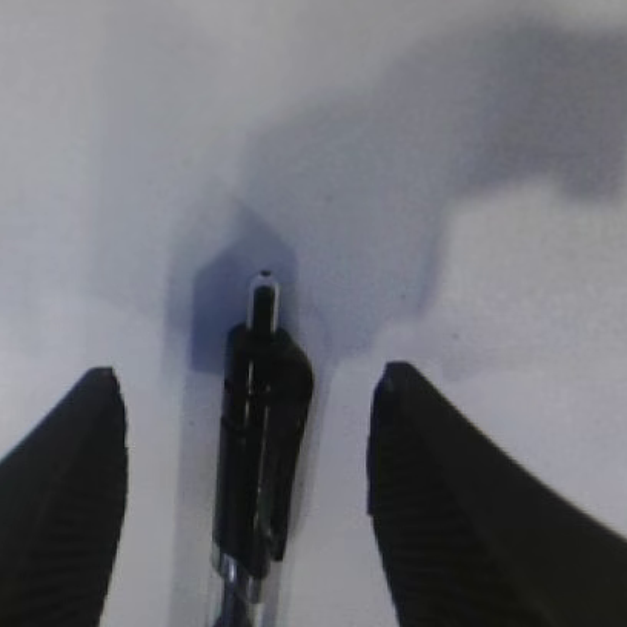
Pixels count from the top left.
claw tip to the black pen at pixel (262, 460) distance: 1.9 cm
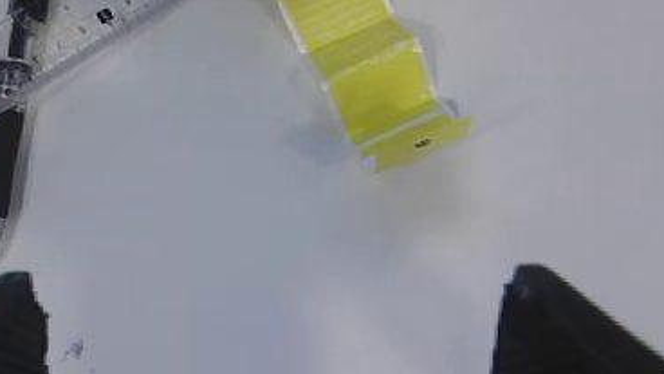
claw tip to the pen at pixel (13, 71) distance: 22.6 cm
